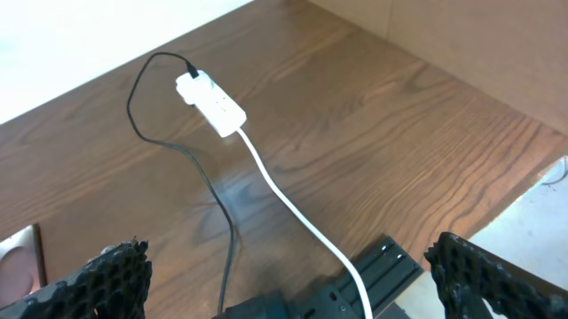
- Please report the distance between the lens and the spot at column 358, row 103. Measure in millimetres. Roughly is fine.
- The depth is 563 millimeters.
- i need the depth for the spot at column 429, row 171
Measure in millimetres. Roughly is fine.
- 459 millimeters, roughly.
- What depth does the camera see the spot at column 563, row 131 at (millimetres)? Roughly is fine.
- Approximately 467 millimeters.
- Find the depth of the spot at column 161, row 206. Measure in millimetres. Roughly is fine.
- 490 millimeters from the camera.
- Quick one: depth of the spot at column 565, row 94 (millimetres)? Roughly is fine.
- About 455 millimeters from the camera.
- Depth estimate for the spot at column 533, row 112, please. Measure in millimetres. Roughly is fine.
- It's 492 millimeters away.
